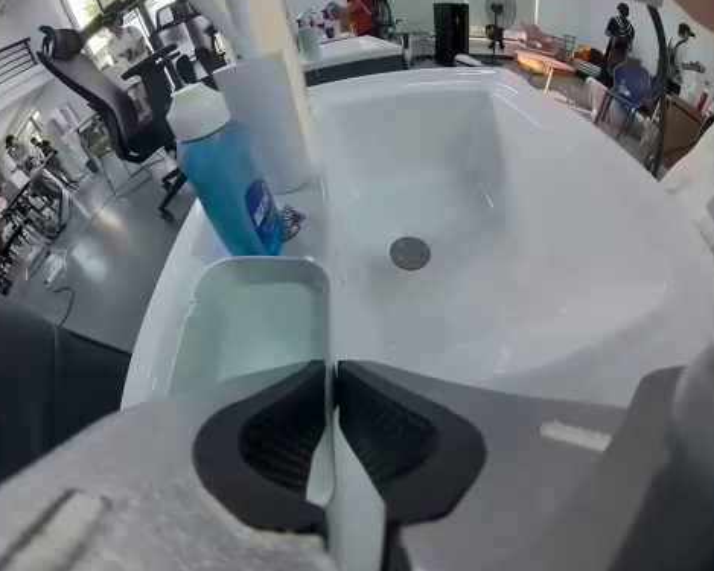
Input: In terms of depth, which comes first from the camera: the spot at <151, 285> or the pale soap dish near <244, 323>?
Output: pale soap dish near <244, 323>
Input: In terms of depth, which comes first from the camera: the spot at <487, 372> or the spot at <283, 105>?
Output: spot at <283, 105>
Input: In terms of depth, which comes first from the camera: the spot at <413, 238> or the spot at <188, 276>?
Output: spot at <188, 276>
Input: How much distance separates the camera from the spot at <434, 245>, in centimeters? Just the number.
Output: 33.8
